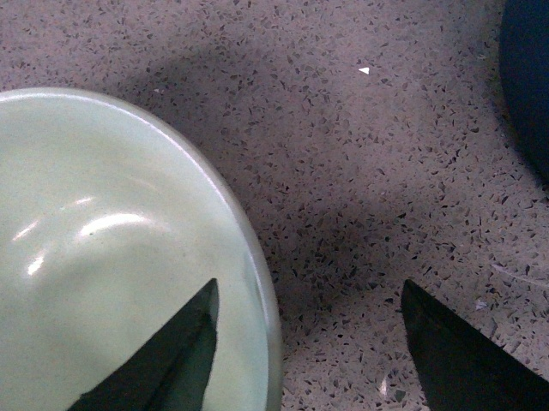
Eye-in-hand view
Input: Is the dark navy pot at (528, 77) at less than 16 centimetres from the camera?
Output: yes
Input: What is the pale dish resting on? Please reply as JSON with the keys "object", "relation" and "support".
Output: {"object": "pale dish", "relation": "on", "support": "speckled grey surface"}
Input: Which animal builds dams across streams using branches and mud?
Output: The beaver
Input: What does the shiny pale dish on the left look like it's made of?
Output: It looks like glazed ceramic, though it could be glossy plastic.
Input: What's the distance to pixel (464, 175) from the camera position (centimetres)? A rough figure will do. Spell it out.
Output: twelve centimetres
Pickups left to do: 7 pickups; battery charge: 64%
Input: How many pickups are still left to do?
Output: There are 7 pickups left to do.
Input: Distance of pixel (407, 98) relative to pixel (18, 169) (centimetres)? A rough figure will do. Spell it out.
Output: thirteen centimetres
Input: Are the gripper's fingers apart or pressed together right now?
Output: The gripper is open, with its two fingers apart.
